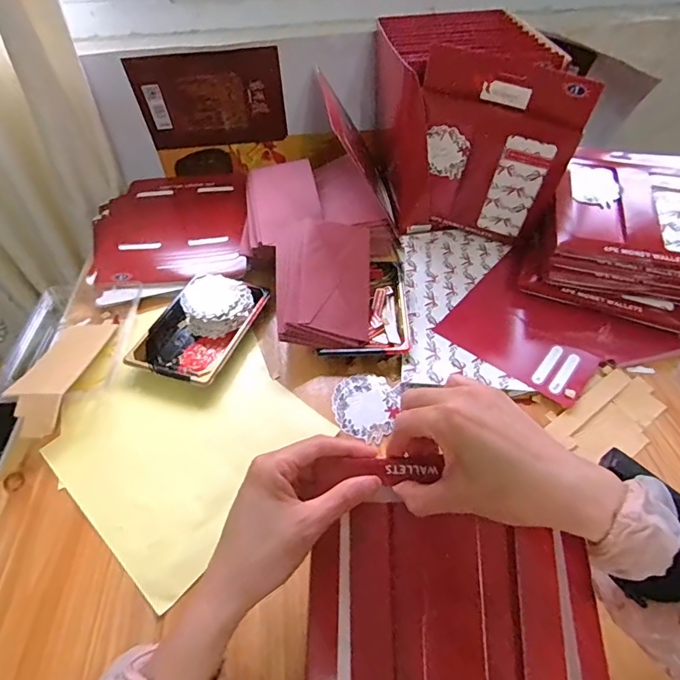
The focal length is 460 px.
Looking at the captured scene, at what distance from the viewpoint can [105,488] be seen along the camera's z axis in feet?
1.50

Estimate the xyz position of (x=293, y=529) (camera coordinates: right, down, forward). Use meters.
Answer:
(-0.030, 0.125, 0.319)

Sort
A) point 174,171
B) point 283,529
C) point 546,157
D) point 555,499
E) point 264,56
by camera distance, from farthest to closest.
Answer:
point 174,171 > point 264,56 > point 546,157 > point 283,529 > point 555,499

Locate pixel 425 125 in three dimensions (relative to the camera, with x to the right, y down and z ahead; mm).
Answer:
(108, -273, 558)

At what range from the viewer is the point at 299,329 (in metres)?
0.52

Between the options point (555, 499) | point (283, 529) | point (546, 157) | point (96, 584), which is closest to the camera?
point (555, 499)

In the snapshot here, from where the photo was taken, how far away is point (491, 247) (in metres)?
0.65

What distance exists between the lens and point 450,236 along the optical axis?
68.4 centimetres

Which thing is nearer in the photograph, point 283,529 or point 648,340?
point 283,529

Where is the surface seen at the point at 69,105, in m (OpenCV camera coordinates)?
(-0.392, -0.341, 0.651)

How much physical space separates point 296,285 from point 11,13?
489 millimetres

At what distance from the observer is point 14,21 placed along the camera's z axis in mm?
555

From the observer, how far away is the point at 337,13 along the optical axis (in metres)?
0.71

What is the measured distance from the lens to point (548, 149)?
519 mm

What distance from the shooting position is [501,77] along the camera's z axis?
1.652 feet

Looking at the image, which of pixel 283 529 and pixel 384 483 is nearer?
pixel 283 529

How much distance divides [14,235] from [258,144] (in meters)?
0.47

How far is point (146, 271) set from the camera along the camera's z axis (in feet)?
2.09

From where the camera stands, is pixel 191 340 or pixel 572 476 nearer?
pixel 572 476

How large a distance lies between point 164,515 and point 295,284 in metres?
0.27

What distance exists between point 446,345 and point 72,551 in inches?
16.42

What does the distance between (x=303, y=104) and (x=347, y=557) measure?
70.2 centimetres

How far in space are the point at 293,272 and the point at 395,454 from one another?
27.7 centimetres
